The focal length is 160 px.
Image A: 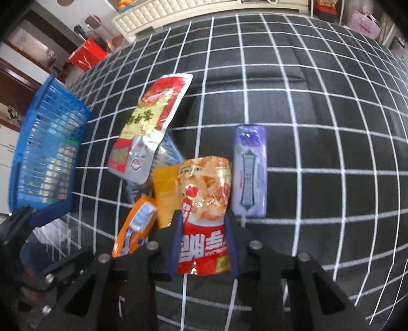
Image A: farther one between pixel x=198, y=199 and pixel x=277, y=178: Pixel x=277, y=178
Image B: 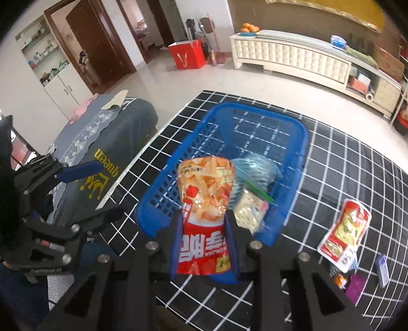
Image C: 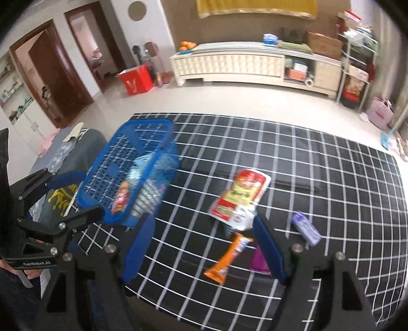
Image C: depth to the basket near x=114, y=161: 39.2 cm
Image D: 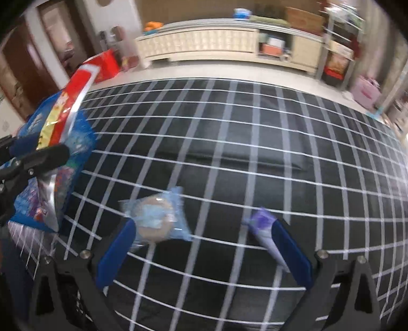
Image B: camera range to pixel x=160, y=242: 7.9 cm
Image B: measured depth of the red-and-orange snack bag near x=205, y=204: 11.1 cm
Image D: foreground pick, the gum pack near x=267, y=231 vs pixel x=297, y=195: The gum pack near x=267, y=231
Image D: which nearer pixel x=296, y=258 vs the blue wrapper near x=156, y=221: Pixel x=296, y=258
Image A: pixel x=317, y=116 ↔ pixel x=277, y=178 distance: 8.4 cm
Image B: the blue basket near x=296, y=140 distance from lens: 24.0 cm
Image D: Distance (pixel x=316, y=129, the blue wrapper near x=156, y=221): 30.4 cm
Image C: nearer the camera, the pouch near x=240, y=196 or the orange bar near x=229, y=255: The orange bar
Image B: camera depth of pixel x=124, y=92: 81.8 cm
